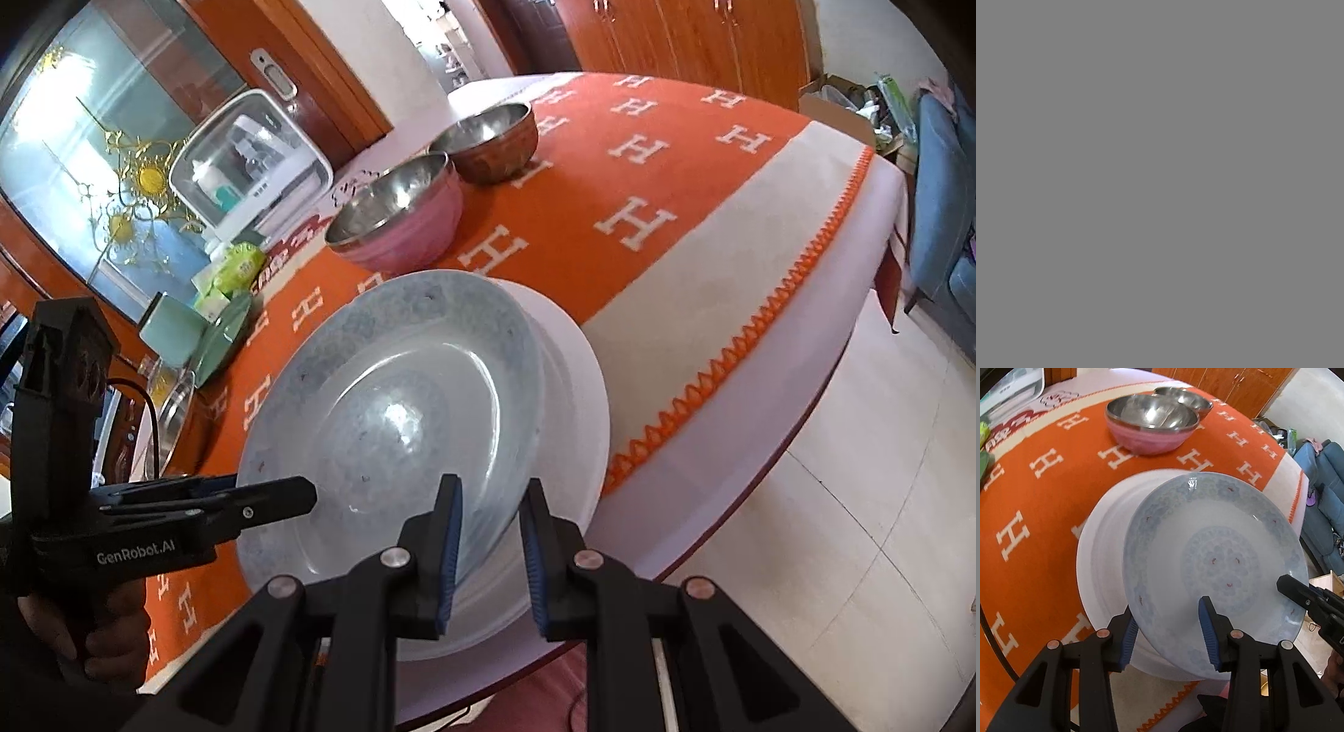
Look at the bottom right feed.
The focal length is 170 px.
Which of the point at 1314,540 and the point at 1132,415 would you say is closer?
the point at 1132,415

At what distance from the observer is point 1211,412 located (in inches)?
12.58

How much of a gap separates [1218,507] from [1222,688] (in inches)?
7.77

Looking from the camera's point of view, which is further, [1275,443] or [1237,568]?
[1275,443]

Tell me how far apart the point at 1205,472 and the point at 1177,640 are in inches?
5.62

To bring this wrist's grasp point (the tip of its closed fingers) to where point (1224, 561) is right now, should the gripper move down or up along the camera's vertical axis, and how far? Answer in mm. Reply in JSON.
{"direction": "up", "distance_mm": 31}

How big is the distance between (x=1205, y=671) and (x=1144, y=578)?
0.078m

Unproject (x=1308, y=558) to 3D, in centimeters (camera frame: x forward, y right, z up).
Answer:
(117.4, 137.0, -6.3)

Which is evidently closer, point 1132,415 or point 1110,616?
point 1110,616

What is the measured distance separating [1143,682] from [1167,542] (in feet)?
0.436

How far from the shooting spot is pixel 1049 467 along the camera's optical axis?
0.179m

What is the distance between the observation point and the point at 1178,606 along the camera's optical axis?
0.123 meters

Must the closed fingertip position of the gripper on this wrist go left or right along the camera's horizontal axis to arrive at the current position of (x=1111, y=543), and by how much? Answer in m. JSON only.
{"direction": "left", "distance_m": 0.050}

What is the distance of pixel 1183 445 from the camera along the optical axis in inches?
9.41

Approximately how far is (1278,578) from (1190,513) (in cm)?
10.6

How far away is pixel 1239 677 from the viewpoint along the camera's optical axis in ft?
0.154

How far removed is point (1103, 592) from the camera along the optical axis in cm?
13.4

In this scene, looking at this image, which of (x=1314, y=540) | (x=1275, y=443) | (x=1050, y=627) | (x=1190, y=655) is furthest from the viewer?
(x=1314, y=540)

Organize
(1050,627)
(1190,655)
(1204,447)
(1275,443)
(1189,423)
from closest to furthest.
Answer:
(1190,655) → (1050,627) → (1189,423) → (1204,447) → (1275,443)

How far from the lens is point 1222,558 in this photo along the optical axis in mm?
145

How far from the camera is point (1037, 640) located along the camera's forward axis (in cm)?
11.7

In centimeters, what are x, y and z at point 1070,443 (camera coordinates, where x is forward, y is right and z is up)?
(19.9, -14.1, 16.4)

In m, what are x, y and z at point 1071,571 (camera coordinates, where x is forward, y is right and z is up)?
(0.148, -0.087, -0.019)

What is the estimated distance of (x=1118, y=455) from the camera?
0.205 m

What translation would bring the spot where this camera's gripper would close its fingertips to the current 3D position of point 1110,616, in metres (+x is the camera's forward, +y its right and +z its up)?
(0.000, -0.046, -0.012)

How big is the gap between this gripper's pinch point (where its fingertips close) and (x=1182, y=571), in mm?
27
